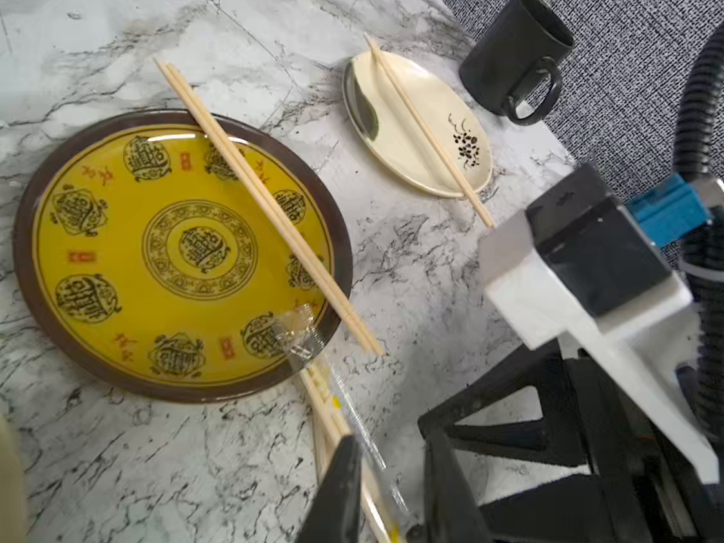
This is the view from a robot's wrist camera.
Give me the range from the camera to the cream plate at (385, 126).
A) 13.8 inches B) 60.1 inches C) 125.1 inches D) 28.8 inches

A)

Sideways move to line up with the yellow patterned plate at (162, 276), please.
A) right: 4.0 inches B) left: 4.0 inches

B)

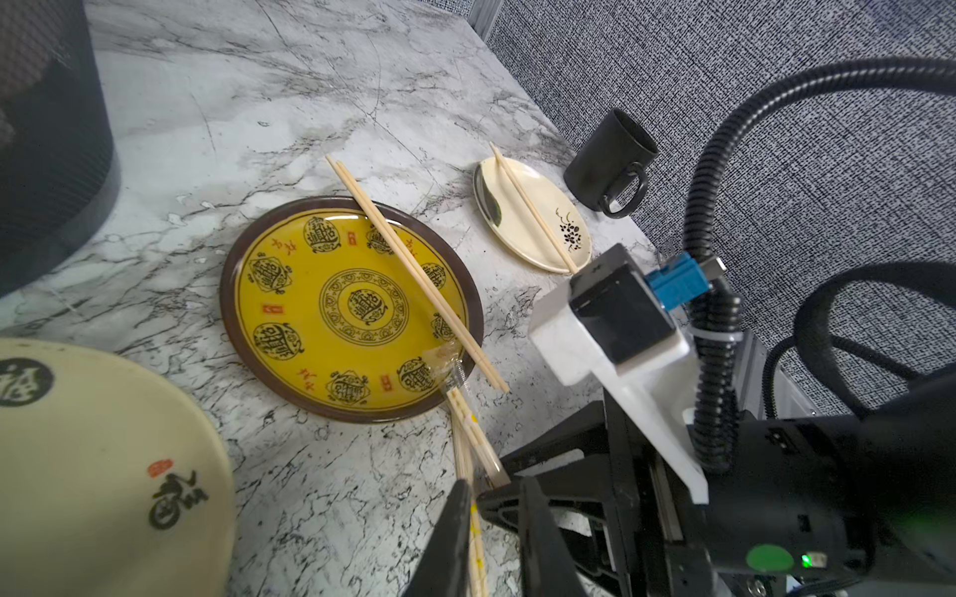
Give me the range from the camera to the yellow patterned plate at (333, 322).
A) 22.3 inches B) 4.5 inches C) 13.0 inches D) 7.6 inches

D)

Sideways move to line up with the cream plate at (519, 231), please.
A) right: 1.2 inches B) left: 1.2 inches

A)

